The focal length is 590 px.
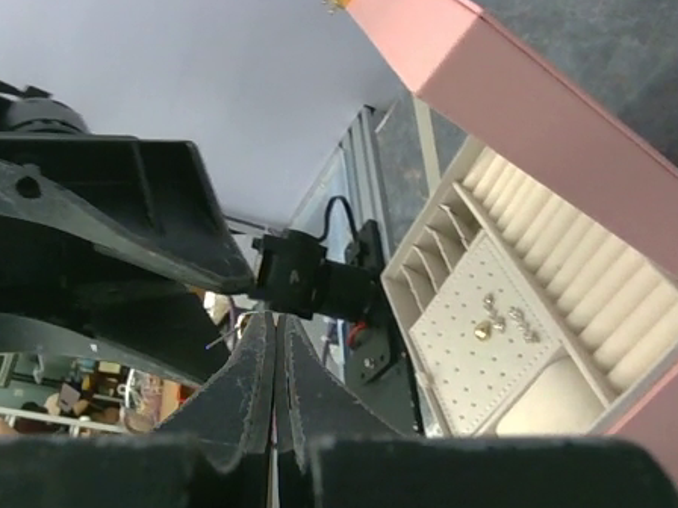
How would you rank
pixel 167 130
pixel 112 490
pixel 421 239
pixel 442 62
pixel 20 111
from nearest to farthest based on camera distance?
1. pixel 112 490
2. pixel 442 62
3. pixel 20 111
4. pixel 421 239
5. pixel 167 130

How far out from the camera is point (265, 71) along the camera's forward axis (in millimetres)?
798

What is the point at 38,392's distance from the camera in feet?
12.471

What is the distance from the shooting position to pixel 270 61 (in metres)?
0.786

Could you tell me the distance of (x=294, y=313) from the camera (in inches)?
24.22

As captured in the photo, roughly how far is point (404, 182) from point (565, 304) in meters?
0.374

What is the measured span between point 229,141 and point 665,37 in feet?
2.003

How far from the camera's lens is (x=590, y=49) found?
0.472m

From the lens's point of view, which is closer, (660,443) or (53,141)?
(53,141)

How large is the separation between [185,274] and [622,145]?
14.0 centimetres

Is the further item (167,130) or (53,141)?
(167,130)

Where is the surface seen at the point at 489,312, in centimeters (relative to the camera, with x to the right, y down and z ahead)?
(9.3, 3.6, 38.1)

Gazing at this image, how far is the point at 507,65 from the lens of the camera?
0.165 m

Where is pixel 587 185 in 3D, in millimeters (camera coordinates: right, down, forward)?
(78, -22, 194)

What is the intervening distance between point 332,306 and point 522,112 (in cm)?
48.9

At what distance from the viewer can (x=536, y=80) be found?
16.9 cm

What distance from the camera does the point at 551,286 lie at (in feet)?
1.148

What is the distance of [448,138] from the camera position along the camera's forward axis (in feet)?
2.062

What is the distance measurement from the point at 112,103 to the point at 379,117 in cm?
38.1

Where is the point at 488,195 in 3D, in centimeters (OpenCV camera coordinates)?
(10.4, -4.1, 42.4)

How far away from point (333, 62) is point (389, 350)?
0.403 metres

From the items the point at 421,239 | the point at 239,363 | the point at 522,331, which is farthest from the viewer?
the point at 421,239

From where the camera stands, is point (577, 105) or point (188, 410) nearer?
point (188, 410)
